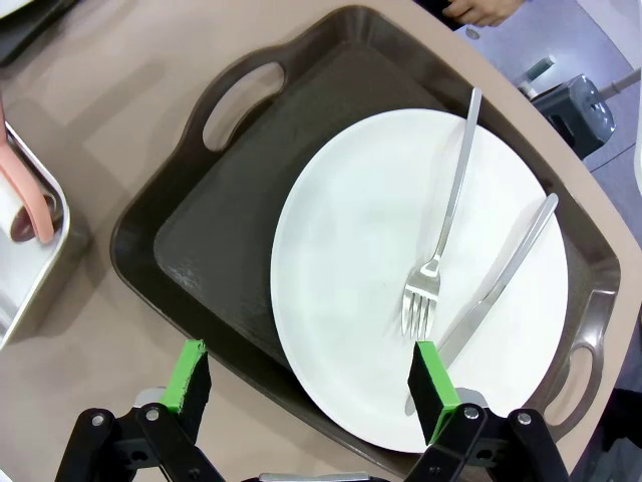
### Check whether the camera can see a fork. (Y/N)
Y

### Is it more than 8 inches from the camera to the knife? (Y/N)
Y

